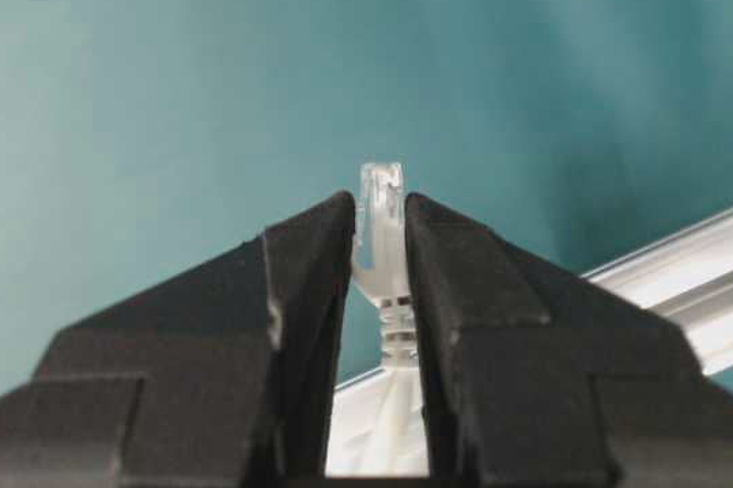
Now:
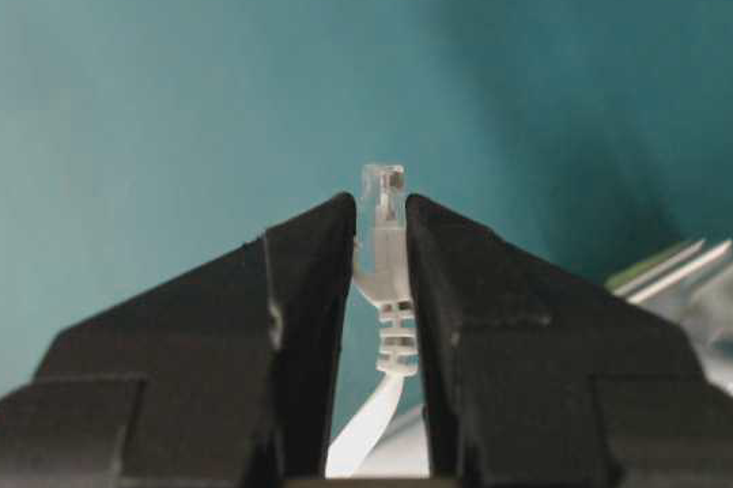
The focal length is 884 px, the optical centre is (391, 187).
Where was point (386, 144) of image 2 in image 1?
out of view
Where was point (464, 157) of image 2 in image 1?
out of view
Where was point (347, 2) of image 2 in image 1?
out of view
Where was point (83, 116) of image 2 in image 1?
out of view
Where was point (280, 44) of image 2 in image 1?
out of view
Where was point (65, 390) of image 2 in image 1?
on the gripper
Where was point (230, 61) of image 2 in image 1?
out of view
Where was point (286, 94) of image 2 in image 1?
out of view
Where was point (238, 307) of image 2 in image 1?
on the gripper
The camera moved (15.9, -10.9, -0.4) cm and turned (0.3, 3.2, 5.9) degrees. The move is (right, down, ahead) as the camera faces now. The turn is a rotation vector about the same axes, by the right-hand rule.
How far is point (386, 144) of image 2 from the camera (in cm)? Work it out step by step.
In image 1: out of view, so can't triangulate
Depth ≈ 23.2 cm
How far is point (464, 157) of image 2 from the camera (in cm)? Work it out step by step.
In image 1: out of view, so can't triangulate
Depth ≈ 23.1 cm
